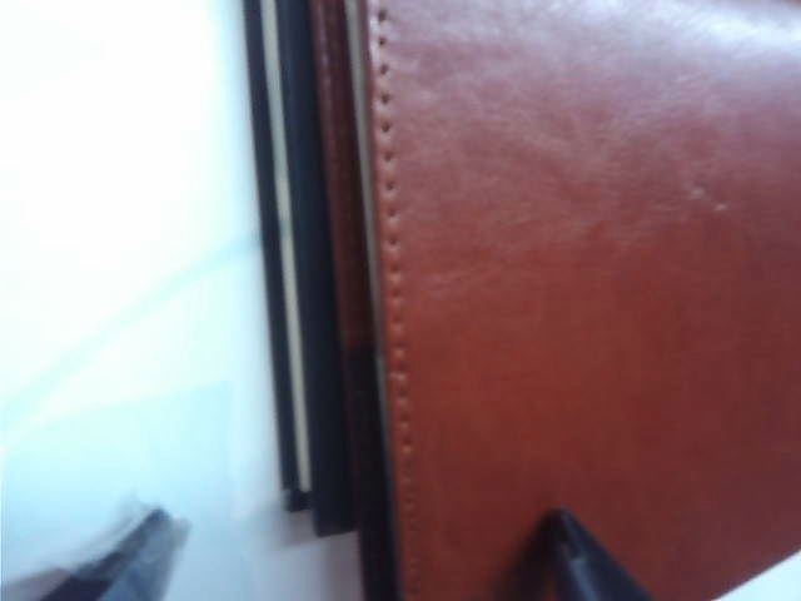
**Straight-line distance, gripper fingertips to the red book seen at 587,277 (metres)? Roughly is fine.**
0.06 metres

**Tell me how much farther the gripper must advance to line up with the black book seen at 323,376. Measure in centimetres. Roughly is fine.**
2 centimetres

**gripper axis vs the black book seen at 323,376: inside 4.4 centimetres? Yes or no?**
yes

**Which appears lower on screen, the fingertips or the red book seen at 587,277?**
the fingertips

